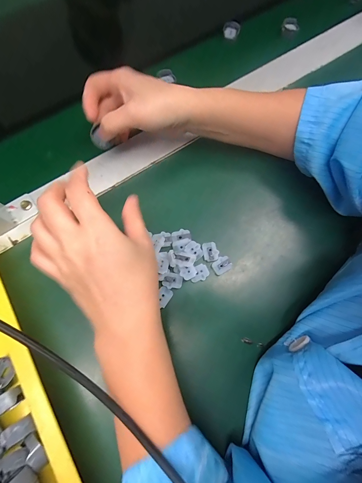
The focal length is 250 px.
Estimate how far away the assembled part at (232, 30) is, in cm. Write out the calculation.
Edges: (232, 20), (232, 40)
Physical size: about 3.0 cm
Size in pixels = 40 - 20 = 20 px
Depth = focal length * physical size / size in pixels = 250 * 3.0 / 20 = 37.5 cm
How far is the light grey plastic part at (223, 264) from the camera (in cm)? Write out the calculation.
Edges: (213, 270), (230, 260)
Physical size: about 2.2 cm
Size in pixels = sqrt((230 - 213)^2 + (270 - 260)^2) = 20 px
Depth = focal length * physical size / size in pixels = 250 * 2.2 / 20 = 27.5 cm
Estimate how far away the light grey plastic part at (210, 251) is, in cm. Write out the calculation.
Edges: (210, 242), (210, 262)
Physical size: about 2.3 cm
Size in pixels = 262 - 242 = 20 px
Depth = focal length * physical size / size in pixels = 250 * 2.3 / 20 = 28.8 cm
